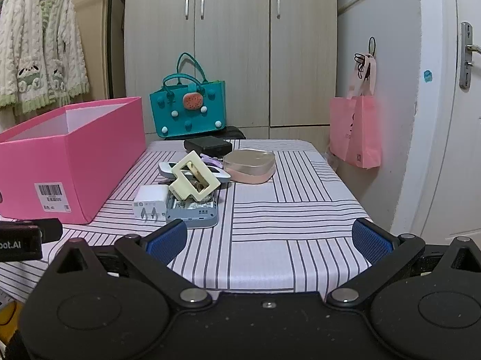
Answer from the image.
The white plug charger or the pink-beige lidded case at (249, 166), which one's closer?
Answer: The white plug charger.
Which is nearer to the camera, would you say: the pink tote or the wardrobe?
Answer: The pink tote.
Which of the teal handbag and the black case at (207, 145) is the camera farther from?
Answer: The teal handbag.
